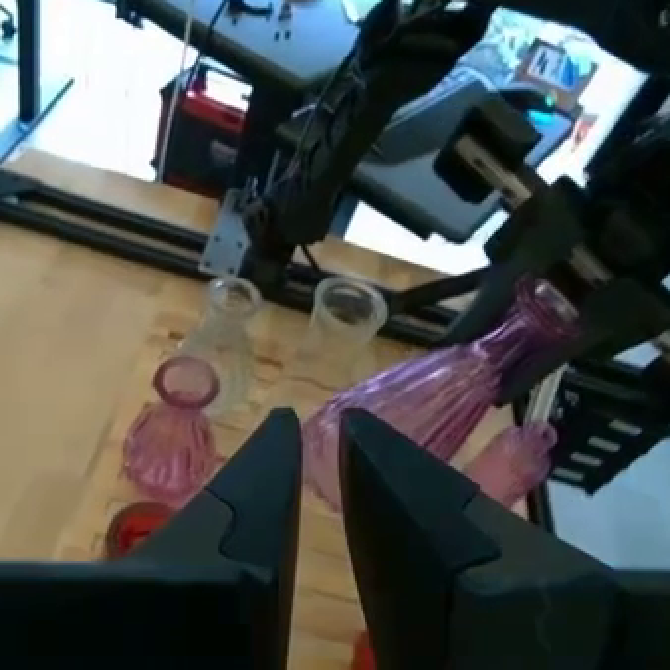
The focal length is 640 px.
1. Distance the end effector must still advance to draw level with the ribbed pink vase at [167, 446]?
247 millimetres forward.
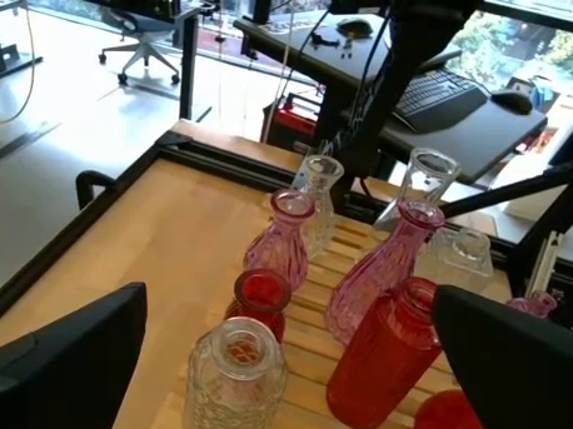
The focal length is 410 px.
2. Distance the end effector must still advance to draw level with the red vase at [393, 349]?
119 millimetres forward.
